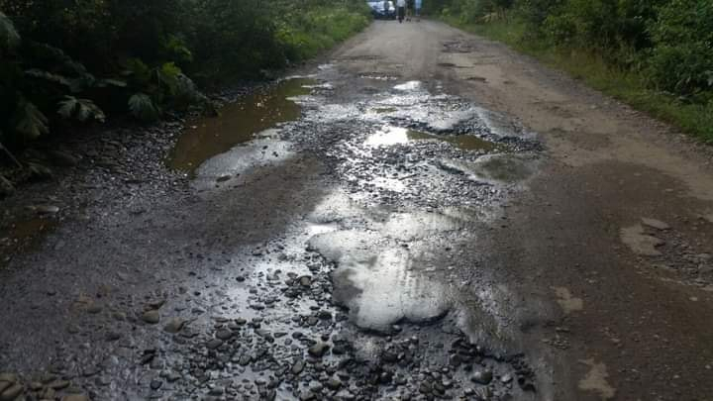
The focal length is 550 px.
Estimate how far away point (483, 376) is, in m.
2.729
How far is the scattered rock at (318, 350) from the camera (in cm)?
290.4
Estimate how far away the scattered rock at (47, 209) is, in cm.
450.4
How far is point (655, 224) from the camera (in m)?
4.359
